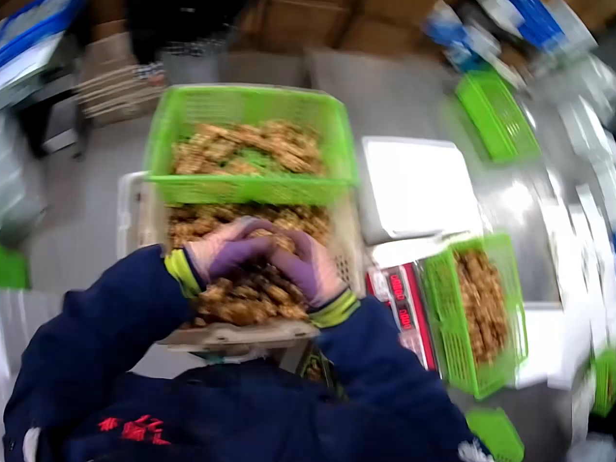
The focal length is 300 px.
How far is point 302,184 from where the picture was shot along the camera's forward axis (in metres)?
0.56

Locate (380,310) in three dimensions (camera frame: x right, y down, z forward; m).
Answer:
(0.093, 0.105, 0.372)

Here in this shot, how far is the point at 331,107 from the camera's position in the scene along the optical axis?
566mm

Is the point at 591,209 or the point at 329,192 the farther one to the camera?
the point at 591,209

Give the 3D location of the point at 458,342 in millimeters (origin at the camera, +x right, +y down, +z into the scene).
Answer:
(310, 232, 533)

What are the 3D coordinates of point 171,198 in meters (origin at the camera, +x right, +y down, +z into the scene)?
(-0.250, -0.063, 0.499)

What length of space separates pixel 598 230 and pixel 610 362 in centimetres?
74.9

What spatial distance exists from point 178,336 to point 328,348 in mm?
235

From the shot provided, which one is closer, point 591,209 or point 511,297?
point 511,297

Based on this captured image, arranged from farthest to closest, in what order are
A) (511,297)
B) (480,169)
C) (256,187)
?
(480,169) > (511,297) > (256,187)

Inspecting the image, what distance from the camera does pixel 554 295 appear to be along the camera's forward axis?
85.3 centimetres

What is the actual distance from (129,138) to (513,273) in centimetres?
174.2

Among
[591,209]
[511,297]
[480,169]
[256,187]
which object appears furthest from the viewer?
[591,209]

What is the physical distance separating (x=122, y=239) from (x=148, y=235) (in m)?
0.23

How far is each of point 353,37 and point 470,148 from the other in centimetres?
127.5

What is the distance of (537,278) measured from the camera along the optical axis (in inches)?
34.15

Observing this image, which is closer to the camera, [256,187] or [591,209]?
[256,187]

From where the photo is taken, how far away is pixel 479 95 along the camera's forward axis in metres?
0.85

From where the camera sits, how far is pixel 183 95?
0.52 metres

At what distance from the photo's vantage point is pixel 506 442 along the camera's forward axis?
1.611 ft

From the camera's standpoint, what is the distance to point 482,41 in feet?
5.75

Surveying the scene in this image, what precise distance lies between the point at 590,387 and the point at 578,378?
0.10m

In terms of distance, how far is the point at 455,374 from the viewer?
548 millimetres
